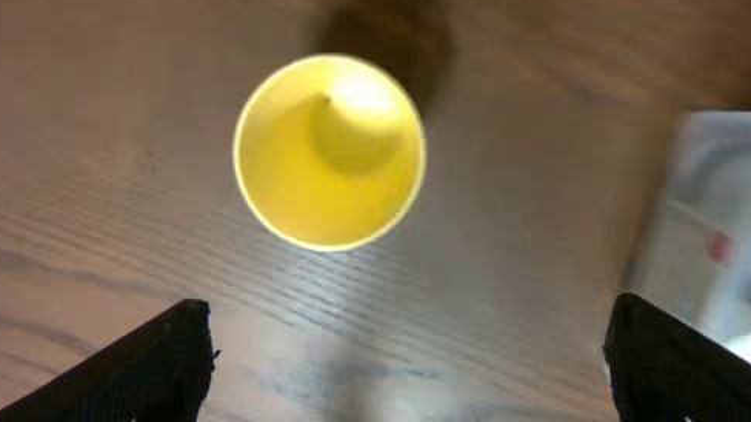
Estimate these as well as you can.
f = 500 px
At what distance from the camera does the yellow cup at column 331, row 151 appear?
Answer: Approximately 0.279 m.
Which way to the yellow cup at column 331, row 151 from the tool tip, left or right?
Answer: Left.
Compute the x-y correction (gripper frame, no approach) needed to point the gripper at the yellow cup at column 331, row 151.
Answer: Left by 0.038 m, down by 0.054 m.
